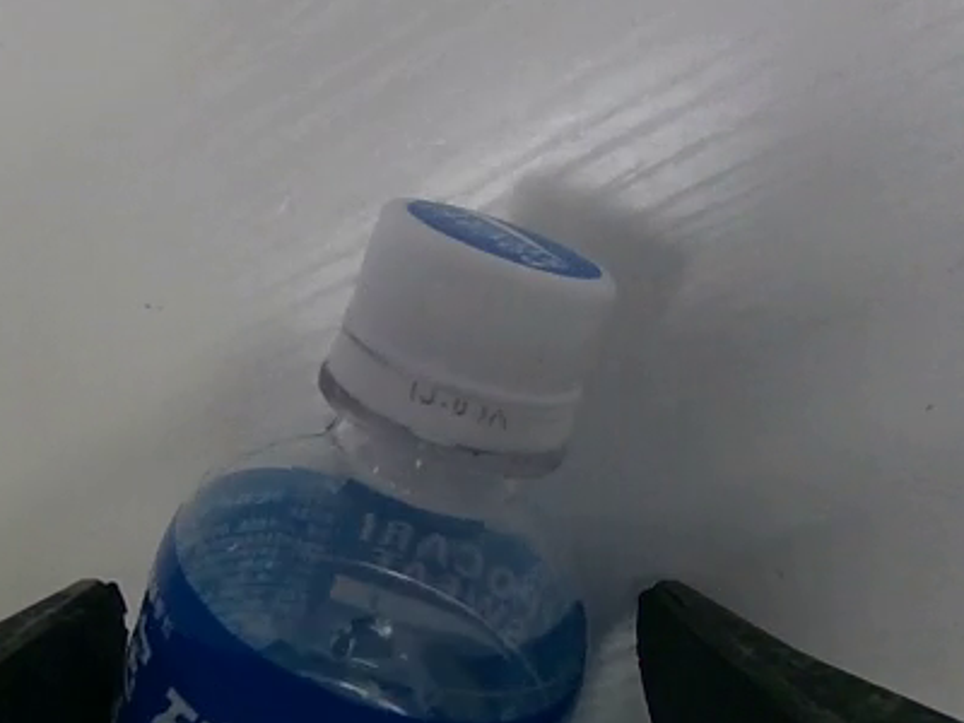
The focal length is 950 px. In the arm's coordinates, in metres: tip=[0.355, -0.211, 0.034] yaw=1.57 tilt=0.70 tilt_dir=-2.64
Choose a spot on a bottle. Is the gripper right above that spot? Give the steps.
Bottle: pixel (355, 661)
Where the gripper would land: (377, 591)
Error right in the image ≈ 0.016 m (measured parallel to the ground, though from here the point appears left of the landing spot)
Error up in the image ≈ 0.010 m (measured parallel to the ground, though from here the point appears below the landing spot)
Image right, in the arm's axes = (cos(yaw), sin(yaw)) = (cos(1.57), sin(1.57)) = (0.001, 1.000)
Image up, in the arm's axes = (-sin(yaw), cos(yaw)) = (-1.000, 0.001)
Move = error right · image right + error up · image up = 0.016 · (0.001, 1.000) + 0.010 · (-1.000, 0.001) = (-0.010, 0.016) m
Target = tip + move = (0.355, -0.211) + (-0.010, 0.016) = (0.345, -0.195) m
Distance to move = √((-0.010)² + 0.016²) = 0.019 m
Lined up (within 0.02 m)? 0.019 < 0.02, so yes
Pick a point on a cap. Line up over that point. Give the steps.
Cap: pixel (473, 319)
Where the gripper would land: (377, 591)
Error right in the image ≈ 0.022 m
Error up in the image ≈ 0.046 m
Image right, in the arm's axes = (cos(yaw), sin(yaw)) = (cos(1.57), sin(1.57)) = (0.001, 1.000)
Image up, in the arm's axes = (-sin(yaw), cos(yaw)) = (-1.000, 0.001)
Move = error right · image right + error up · image up = 0.022 · (0.001, 1.000) + 0.046 · (-1.000, 0.001) = (-0.046, 0.022) m
Target = tip + move = (0.355, -0.211) + (-0.046, 0.022) = (0.309, -0.189) m
Distance to move = √((-0.046)² + 0.022²) = 0.051 m
Lined up already (within 0.02 m)? 0.051 ≥ 0.02, so no
